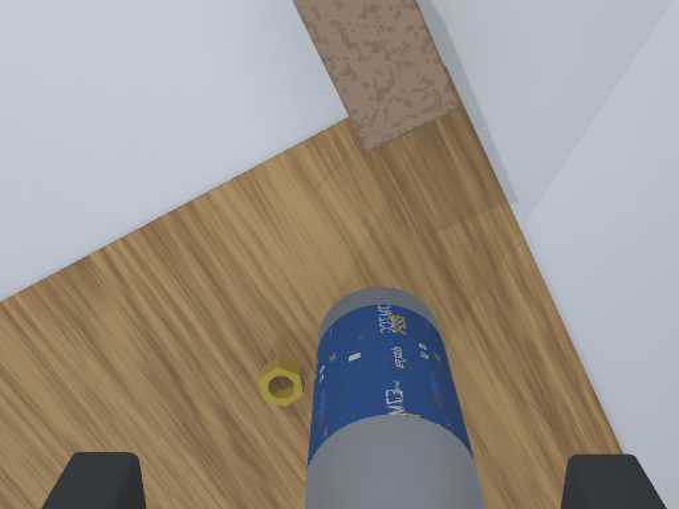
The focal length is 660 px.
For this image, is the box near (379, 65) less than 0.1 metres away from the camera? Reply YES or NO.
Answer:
NO
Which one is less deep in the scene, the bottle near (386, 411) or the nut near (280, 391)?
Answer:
bottle
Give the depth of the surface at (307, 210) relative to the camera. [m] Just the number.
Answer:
0.241
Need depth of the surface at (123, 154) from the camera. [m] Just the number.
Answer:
0.235
